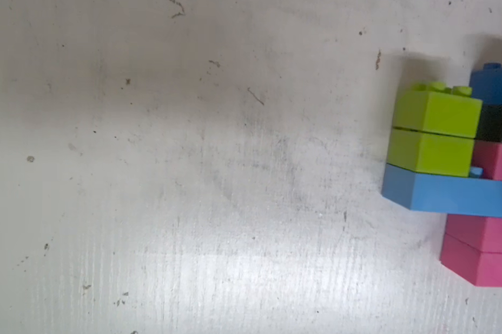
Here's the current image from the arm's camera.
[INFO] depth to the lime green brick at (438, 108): 190 millimeters
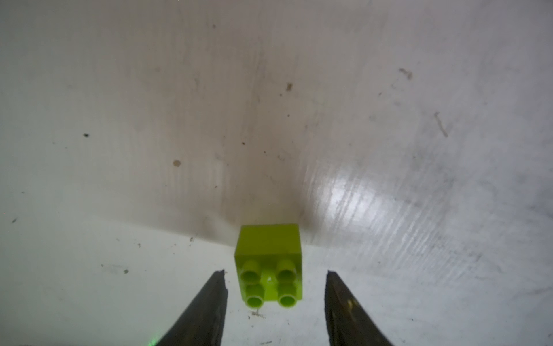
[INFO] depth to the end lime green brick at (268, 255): 84 millimeters
